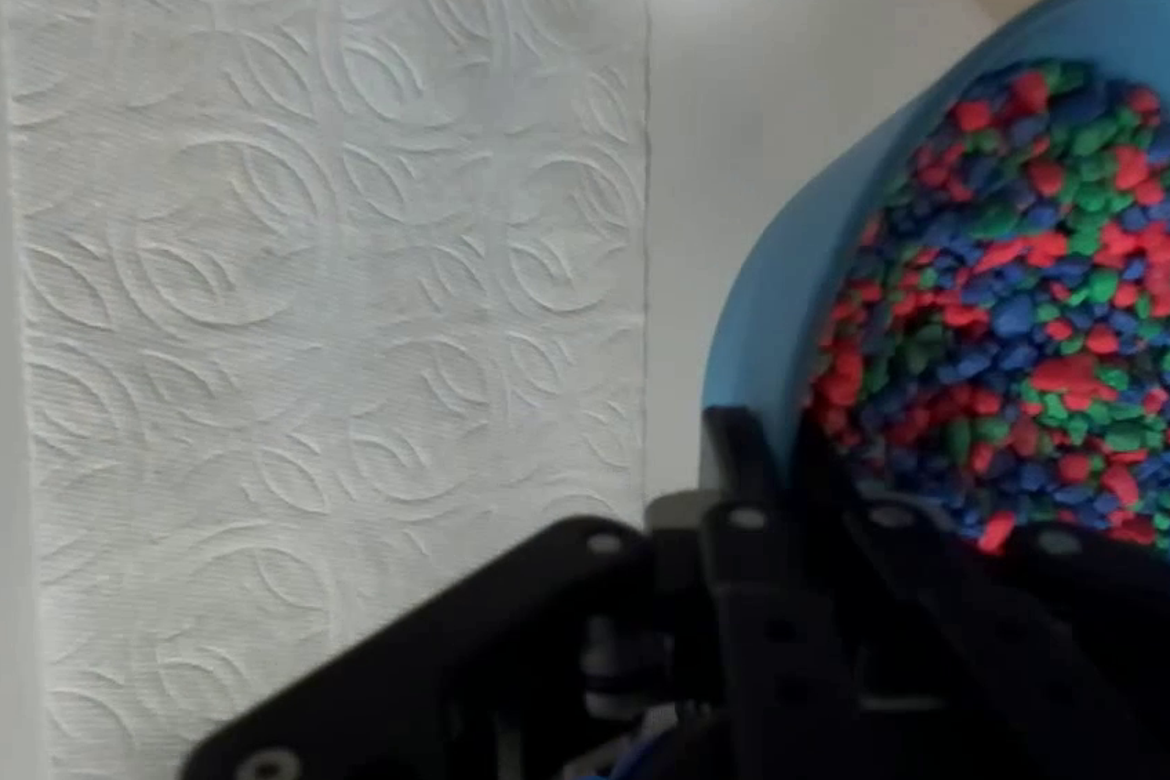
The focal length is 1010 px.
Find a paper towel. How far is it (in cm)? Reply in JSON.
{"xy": [327, 51], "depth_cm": 26.4}
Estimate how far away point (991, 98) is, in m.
0.20
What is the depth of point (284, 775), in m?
0.08
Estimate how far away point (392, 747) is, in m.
0.09
